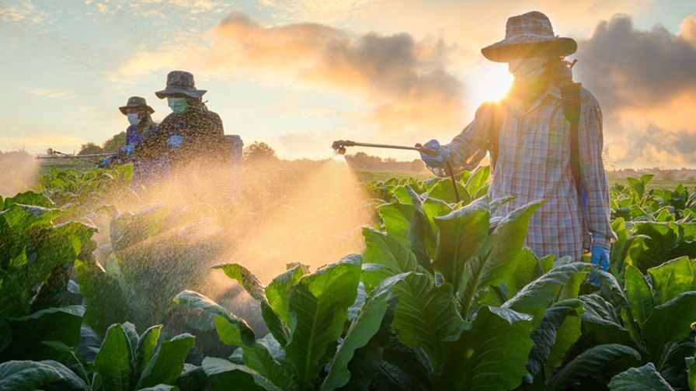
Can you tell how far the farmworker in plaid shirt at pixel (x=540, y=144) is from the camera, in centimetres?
337.0 cm

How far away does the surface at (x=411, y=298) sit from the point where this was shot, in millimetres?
1567 mm

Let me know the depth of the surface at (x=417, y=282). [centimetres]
156.3 cm

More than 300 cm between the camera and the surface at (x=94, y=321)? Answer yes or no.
no

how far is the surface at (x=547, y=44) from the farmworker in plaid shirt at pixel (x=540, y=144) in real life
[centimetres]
38.7 cm

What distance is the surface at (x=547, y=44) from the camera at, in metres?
3.336 m

